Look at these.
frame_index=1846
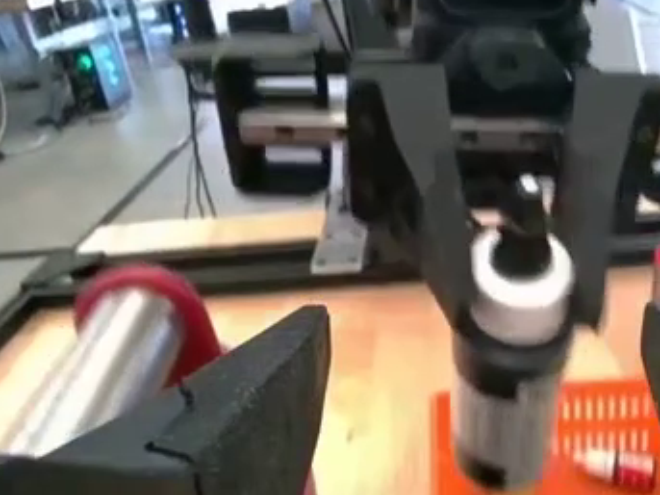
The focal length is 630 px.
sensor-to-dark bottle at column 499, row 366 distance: 15.6 cm
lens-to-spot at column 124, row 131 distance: 402.6 cm
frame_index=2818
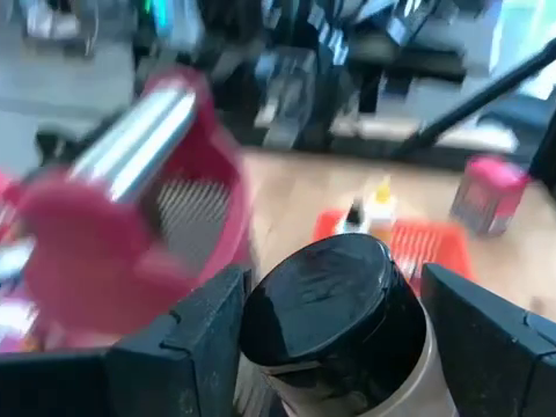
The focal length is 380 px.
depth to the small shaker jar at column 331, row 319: 7.9 cm
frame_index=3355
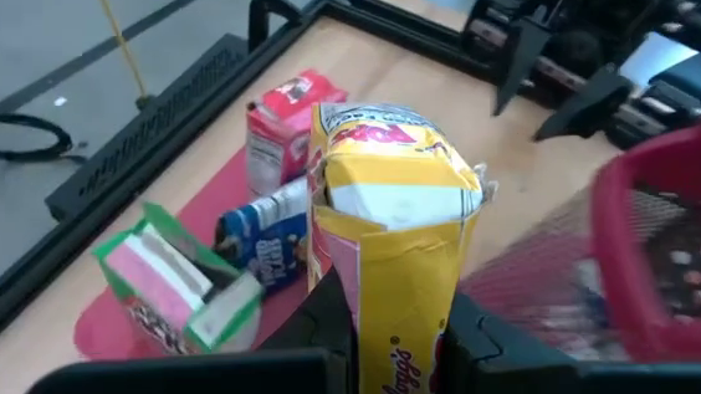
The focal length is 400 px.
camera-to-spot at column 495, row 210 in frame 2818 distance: 42.7 cm
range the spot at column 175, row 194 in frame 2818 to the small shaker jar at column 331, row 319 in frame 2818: 17.0 cm
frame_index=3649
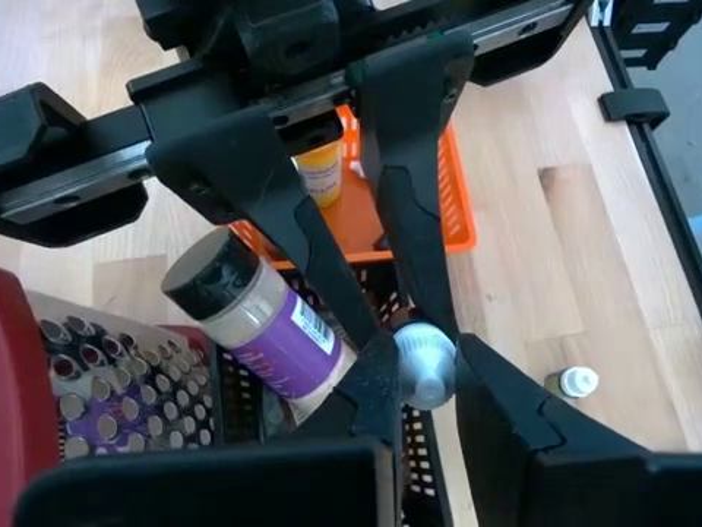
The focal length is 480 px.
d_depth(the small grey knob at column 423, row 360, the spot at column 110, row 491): 5.8 cm
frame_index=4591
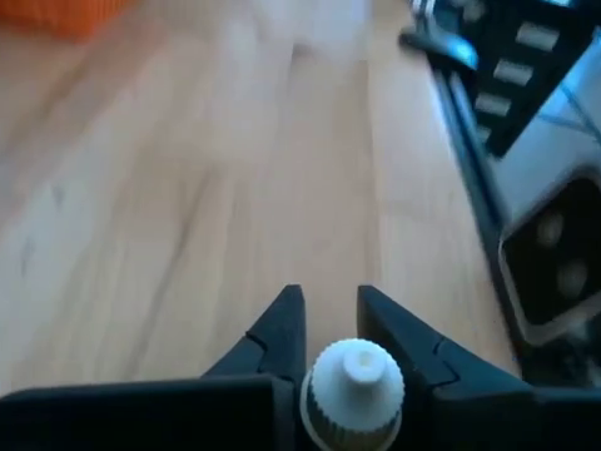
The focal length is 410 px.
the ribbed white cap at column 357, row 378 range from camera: 6.0 cm
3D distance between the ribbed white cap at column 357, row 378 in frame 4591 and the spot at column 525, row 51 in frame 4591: 53.4 cm
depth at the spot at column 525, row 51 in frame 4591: 47.4 cm
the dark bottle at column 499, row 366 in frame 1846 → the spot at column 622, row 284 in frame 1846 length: 43.6 cm
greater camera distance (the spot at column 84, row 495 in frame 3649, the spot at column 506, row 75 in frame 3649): the spot at column 506, row 75 in frame 3649
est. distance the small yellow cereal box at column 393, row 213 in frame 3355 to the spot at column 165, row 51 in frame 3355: 189.7 cm
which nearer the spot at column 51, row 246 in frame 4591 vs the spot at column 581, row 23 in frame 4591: the spot at column 51, row 246 in frame 4591
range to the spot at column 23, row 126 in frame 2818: 247.3 cm
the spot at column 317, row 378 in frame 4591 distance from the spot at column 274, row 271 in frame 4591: 7.2 cm
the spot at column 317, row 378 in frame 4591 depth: 6.3 cm
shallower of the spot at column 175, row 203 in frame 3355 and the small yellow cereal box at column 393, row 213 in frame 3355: the small yellow cereal box at column 393, row 213 in frame 3355
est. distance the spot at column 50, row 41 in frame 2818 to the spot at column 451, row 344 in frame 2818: 463.8 cm
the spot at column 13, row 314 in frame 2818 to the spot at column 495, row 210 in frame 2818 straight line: 47.5 cm
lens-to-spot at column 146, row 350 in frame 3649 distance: 21.8 cm
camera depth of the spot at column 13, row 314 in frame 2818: 27.3 cm
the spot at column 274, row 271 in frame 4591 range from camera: 13.3 cm
